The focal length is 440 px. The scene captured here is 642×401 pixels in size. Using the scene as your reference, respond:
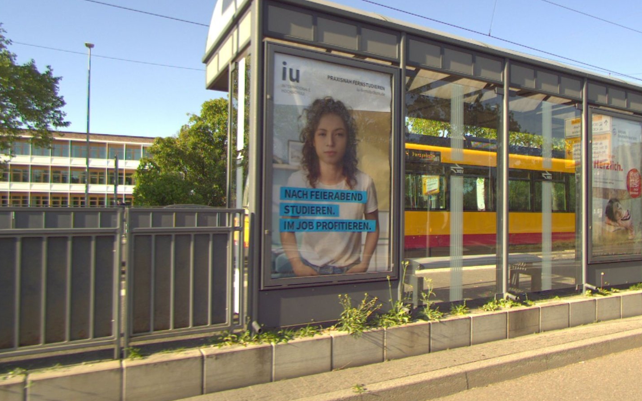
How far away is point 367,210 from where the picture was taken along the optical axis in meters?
3.86

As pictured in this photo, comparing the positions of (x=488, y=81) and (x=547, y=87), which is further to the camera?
(x=547, y=87)

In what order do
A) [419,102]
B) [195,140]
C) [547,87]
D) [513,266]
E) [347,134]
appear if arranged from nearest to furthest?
1. [347,134]
2. [547,87]
3. [513,266]
4. [419,102]
5. [195,140]

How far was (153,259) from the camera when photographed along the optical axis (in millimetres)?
3038

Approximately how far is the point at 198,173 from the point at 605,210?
33180 mm

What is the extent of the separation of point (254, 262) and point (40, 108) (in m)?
25.9

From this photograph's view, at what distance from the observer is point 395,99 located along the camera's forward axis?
13.1ft

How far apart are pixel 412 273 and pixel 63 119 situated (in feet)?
88.1

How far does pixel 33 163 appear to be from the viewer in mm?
72691

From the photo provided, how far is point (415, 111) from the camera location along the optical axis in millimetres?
6400

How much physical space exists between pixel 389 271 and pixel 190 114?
34.3m

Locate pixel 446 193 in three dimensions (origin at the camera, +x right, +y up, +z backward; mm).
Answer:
(1244, 67, -4297)

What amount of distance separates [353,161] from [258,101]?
986mm

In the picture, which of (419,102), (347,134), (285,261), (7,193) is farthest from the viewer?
(7,193)

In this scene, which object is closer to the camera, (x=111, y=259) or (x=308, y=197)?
(x=111, y=259)

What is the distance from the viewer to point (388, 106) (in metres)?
3.91

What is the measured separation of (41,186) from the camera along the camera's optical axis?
7209 cm

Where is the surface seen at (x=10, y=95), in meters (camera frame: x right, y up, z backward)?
(-15.14, 4.92, -22.06)

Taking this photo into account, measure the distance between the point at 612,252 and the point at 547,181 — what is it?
158cm

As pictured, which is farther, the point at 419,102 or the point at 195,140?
the point at 195,140

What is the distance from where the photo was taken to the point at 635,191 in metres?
5.80

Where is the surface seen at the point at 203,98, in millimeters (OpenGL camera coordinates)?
(-8798, 7332, -33303)

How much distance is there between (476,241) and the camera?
41.8 ft
